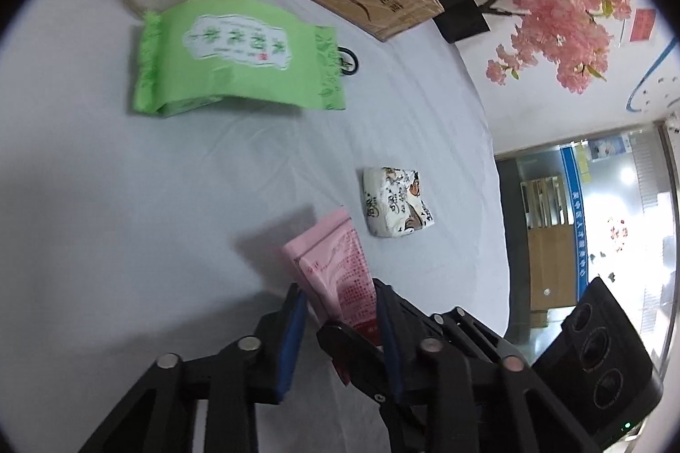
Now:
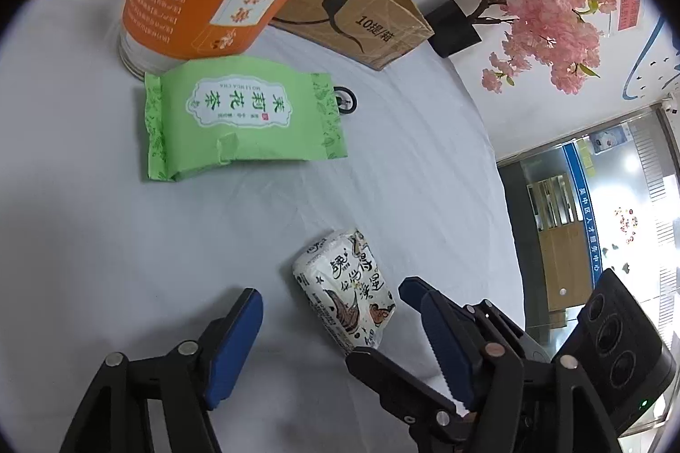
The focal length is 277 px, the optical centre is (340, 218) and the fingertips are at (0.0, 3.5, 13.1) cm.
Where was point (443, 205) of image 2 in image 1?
[438, 181]
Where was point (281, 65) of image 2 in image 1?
[285, 13]
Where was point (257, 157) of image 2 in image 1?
[249, 95]
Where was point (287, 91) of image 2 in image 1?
[288, 37]
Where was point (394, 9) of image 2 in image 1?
out of view
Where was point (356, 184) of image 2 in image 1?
[351, 144]
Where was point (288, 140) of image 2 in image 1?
[284, 83]
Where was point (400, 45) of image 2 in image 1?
[408, 17]
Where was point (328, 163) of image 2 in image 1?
[323, 117]
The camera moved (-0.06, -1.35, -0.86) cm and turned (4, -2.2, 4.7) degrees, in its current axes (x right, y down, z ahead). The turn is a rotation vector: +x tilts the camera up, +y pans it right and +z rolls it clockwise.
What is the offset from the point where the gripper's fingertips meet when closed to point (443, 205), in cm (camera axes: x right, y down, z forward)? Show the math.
In image 1: (438, 181)
Lens distortion: too large to triangulate
Estimated depth ≈ 28.3 cm
Right of the camera ≈ 11.1 cm
Down from the camera ≈ -1.4 cm
From the fingertips = (right, down, depth) - fingertips = (11.1, -1.4, 28.3) - (0.0, 3.5, 13.1) = (11.1, -4.9, 15.2) cm
Between the fingers? no
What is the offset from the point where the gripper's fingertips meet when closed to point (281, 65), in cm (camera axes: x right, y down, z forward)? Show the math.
In image 1: (285, 13)
Lens distortion: too large to triangulate
Estimated depth ≈ 12.3 cm
Right of the camera ≈ -3.0 cm
Down from the camera ≈ -7.8 cm
From the fingertips = (right, down, depth) - fingertips = (-3.0, -7.8, 12.3) - (0.0, 3.5, 13.1) = (-3.0, -11.3, -0.8) cm
Between the fingers? no
